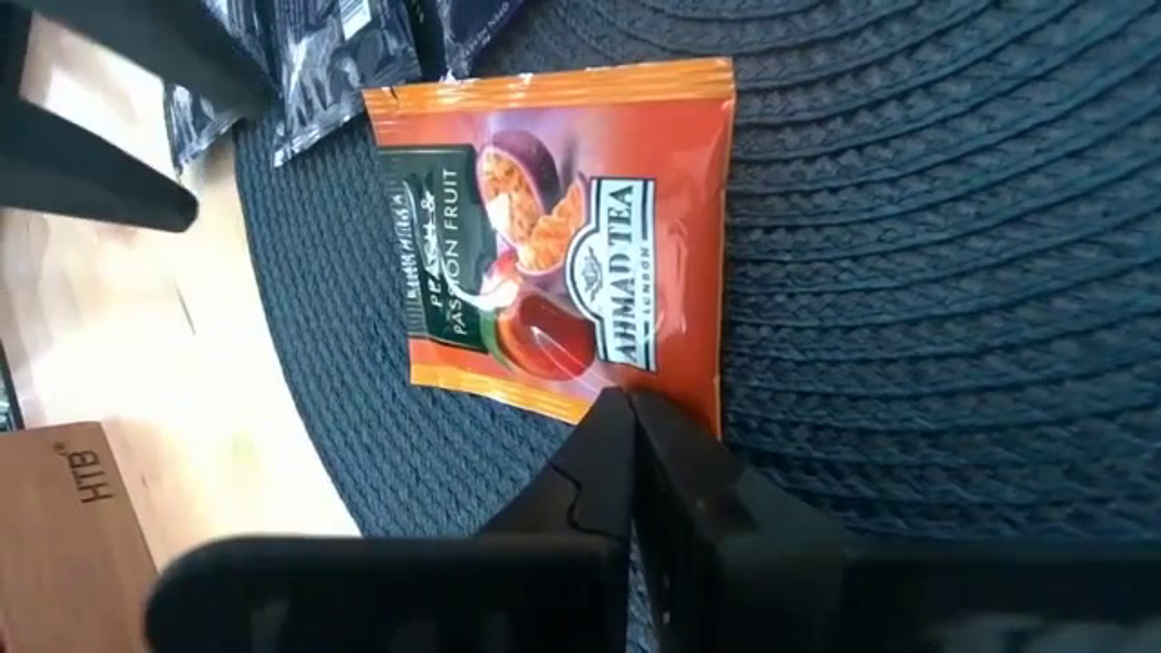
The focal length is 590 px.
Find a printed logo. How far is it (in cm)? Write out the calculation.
Position in the image: (621, 272)
Edge pixels: (611, 178), (611, 361)
Span in pixels = 361 - 178 = 183 px
Actual span ≈ 3.1 cm
Distance from the camera = focal length · actual span / span in pixels = 590 · 3.1 / 183 = 10.0 cm
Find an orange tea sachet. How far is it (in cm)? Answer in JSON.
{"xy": [554, 236], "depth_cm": 10.3}
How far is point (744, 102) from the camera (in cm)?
9.3
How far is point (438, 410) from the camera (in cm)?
13.3
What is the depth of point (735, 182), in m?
0.092
